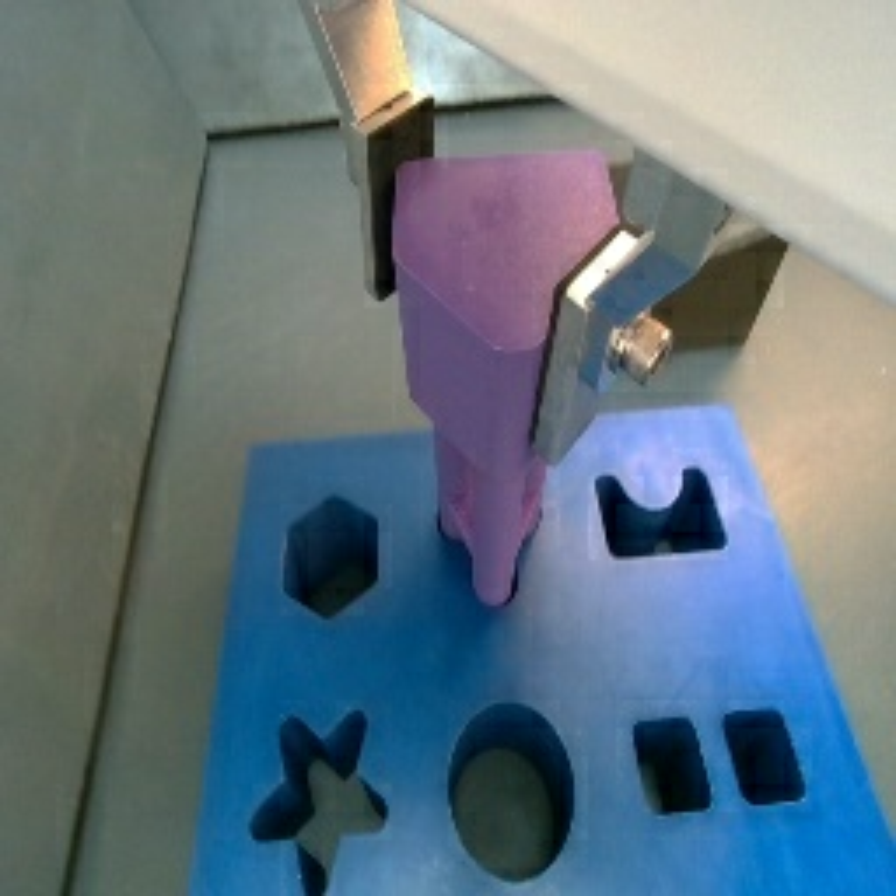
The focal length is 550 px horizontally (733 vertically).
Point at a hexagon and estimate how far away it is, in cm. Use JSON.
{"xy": [323, 551], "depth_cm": 25.8}
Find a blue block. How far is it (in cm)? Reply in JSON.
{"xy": [754, 579], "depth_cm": 21.9}
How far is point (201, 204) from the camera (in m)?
0.430
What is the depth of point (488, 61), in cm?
46.2
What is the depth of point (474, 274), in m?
0.130
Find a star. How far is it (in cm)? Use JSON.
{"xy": [323, 789], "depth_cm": 23.3}
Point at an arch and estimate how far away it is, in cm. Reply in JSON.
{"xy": [656, 519], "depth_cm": 23.9}
